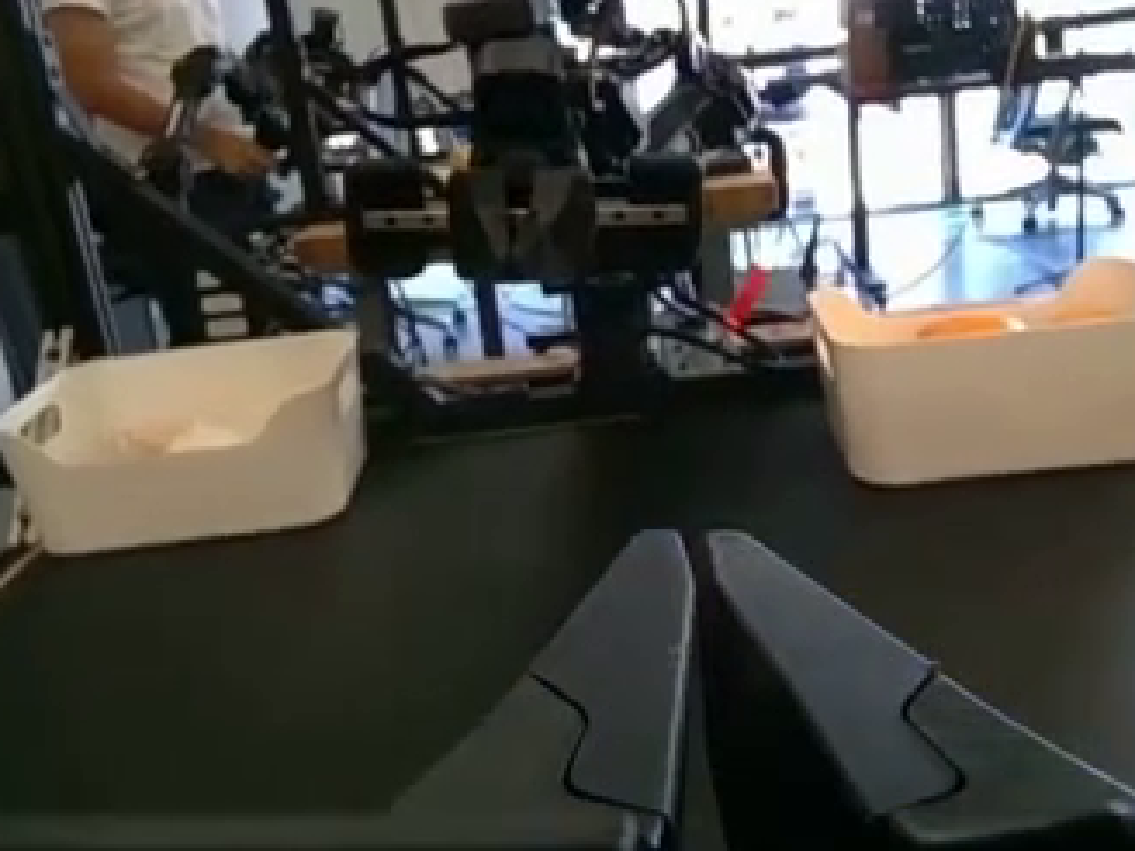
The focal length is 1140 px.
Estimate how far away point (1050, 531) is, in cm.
53.3
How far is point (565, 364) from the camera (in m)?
0.815
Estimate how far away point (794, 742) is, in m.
0.073
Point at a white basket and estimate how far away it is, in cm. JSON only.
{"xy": [115, 496], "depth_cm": 64.6}
